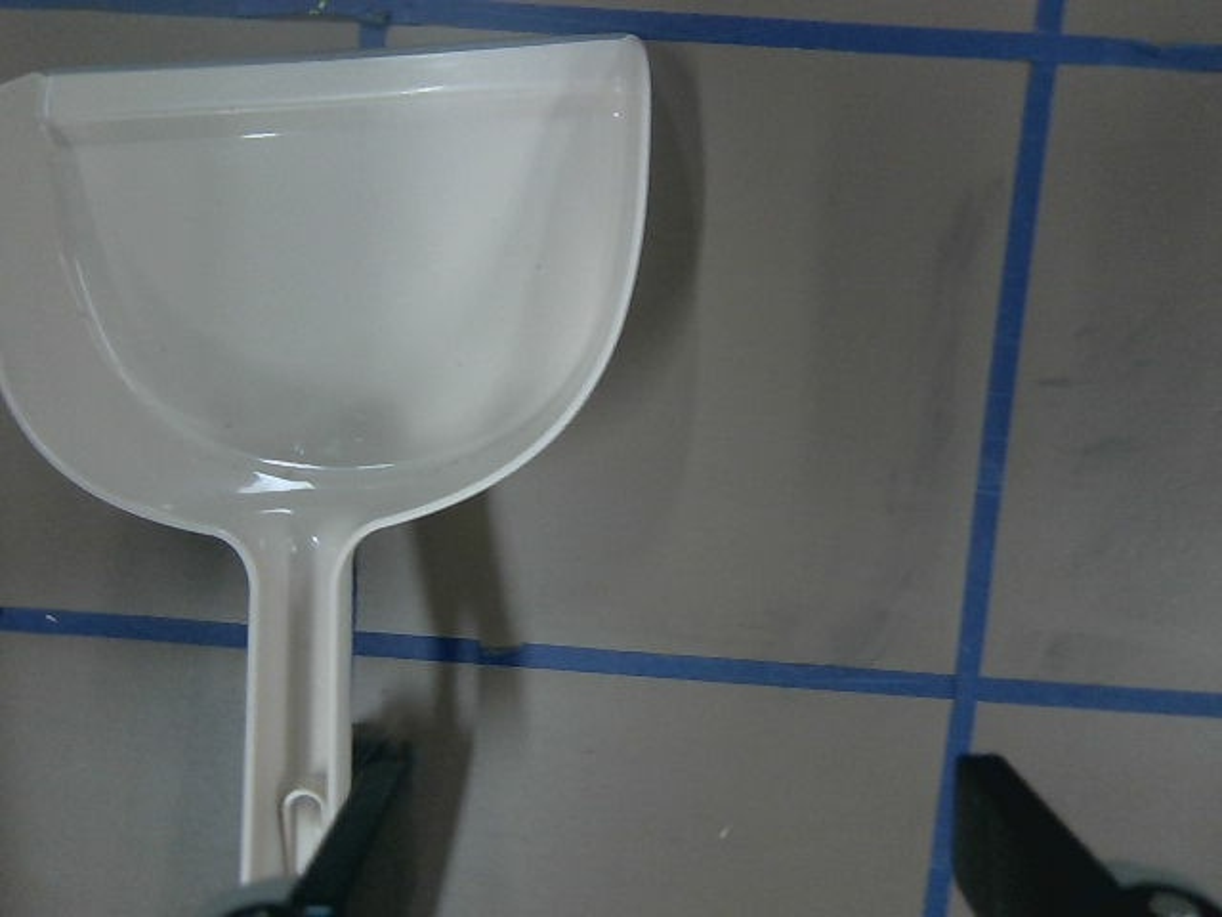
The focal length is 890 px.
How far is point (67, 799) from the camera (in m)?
0.359
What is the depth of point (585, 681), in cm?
34.7
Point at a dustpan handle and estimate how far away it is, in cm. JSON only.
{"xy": [298, 650], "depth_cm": 27.3}
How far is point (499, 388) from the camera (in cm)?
33.2
